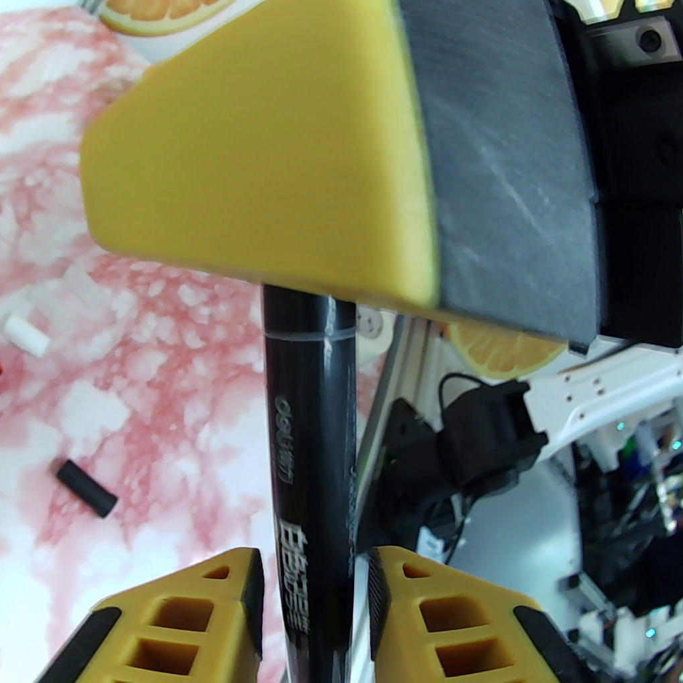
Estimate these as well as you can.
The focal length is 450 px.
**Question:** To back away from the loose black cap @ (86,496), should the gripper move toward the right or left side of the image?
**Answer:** right

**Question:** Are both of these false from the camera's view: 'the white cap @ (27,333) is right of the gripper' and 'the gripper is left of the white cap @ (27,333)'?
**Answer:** yes

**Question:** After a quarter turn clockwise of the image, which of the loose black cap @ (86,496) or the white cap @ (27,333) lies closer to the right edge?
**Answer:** the white cap

